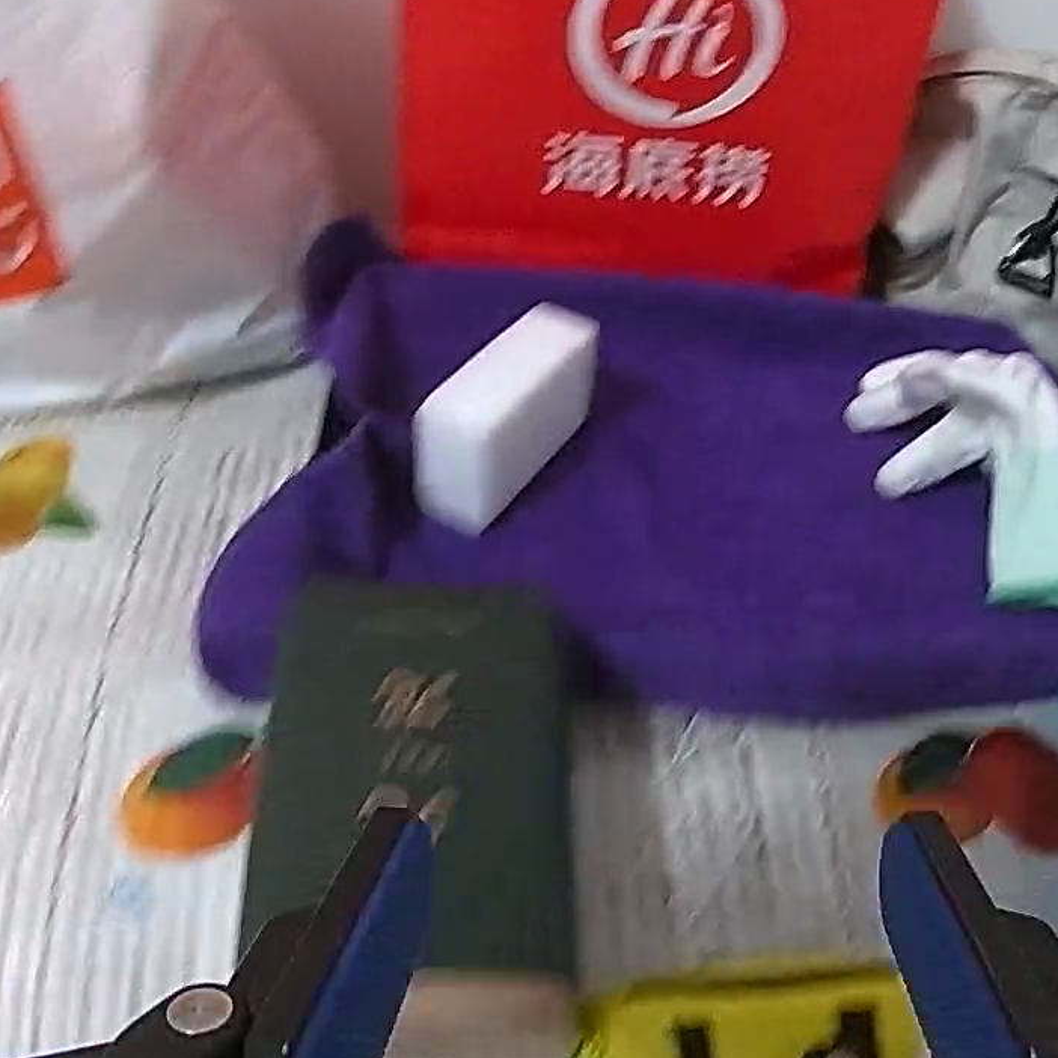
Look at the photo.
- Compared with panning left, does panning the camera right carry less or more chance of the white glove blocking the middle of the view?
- More.
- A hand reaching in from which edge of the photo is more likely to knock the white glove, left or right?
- Right.
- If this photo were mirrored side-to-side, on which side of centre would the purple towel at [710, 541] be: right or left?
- Left.
